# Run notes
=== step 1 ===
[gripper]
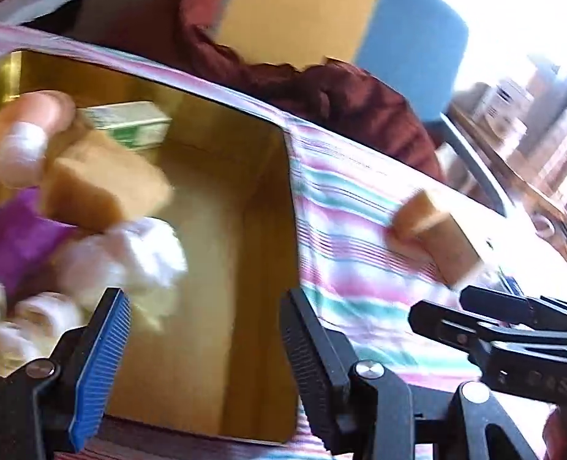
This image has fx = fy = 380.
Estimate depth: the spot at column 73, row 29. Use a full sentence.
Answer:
In this image, the depth of the spot at column 73, row 29 is roughly 0.801m.
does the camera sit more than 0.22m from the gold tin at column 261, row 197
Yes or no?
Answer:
Yes
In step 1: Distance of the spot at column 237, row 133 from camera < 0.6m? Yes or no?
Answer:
Yes
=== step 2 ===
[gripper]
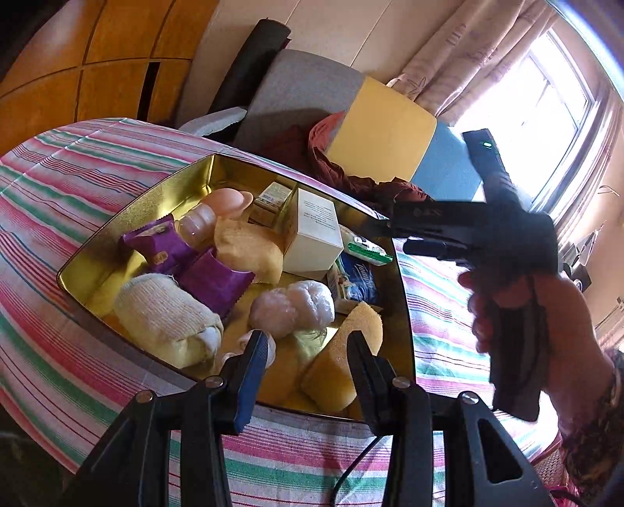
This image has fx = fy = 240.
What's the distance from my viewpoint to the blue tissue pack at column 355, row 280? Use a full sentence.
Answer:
From where the picture was taken, the blue tissue pack at column 355, row 280 is about 0.244m away.
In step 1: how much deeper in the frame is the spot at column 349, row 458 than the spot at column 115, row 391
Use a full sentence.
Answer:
With the spot at column 115, row 391 set to zero depth, the spot at column 349, row 458 sits at 0.031m.
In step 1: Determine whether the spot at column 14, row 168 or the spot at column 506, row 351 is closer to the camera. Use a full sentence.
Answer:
Between the spot at column 506, row 351 and the spot at column 14, row 168, the nearer to the camera turns out to be the spot at column 506, row 351.
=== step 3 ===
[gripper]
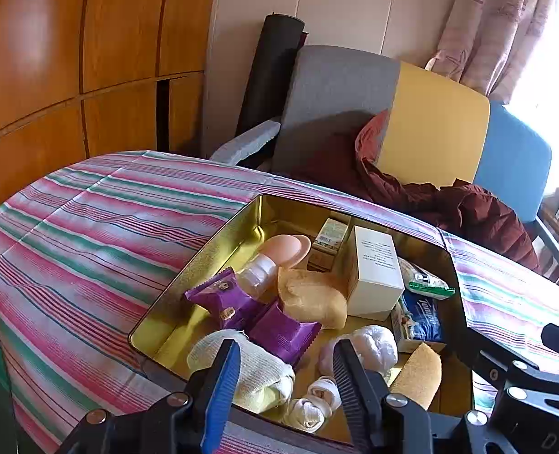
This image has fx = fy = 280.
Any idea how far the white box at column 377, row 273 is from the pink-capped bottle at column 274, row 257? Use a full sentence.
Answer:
Measured in 3D, the distance from the white box at column 377, row 273 to the pink-capped bottle at column 274, row 257 is 0.105m.
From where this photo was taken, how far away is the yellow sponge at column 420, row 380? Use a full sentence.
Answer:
The depth of the yellow sponge at column 420, row 380 is 0.162m.
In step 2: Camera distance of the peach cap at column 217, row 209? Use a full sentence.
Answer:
Measured from the camera, the peach cap at column 217, row 209 is 0.224m away.
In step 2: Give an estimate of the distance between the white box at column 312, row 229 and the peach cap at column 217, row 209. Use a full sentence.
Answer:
Measured point to point, the white box at column 312, row 229 and the peach cap at column 217, row 209 are 0.097m apart.
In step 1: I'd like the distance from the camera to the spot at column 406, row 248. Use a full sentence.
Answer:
The distance from the camera to the spot at column 406, row 248 is 0.403m.
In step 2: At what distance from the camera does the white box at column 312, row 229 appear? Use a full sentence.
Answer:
The depth of the white box at column 312, row 229 is 0.228m.
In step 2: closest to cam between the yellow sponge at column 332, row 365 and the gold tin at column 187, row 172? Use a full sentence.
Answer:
Measured from the camera, the closer of the yellow sponge at column 332, row 365 and the gold tin at column 187, row 172 is the yellow sponge.
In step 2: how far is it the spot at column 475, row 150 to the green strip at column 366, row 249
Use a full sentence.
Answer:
The 3D distance between the spot at column 475, row 150 and the green strip at column 366, row 249 comes to 0.153m.
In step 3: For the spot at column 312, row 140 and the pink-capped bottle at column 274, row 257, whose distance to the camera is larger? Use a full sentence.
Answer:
Comparing the pink-capped bottle at column 274, row 257 and the spot at column 312, row 140, the more distant object is the spot at column 312, row 140.
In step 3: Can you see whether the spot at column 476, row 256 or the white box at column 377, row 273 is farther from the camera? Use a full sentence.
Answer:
Depth comparison of the spot at column 476, row 256 and the white box at column 377, row 273: the farther is the spot at column 476, row 256.
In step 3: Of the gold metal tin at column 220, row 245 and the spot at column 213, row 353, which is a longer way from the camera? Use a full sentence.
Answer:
Given the gold metal tin at column 220, row 245 and the spot at column 213, row 353, the farther one from the lens is the gold metal tin at column 220, row 245.
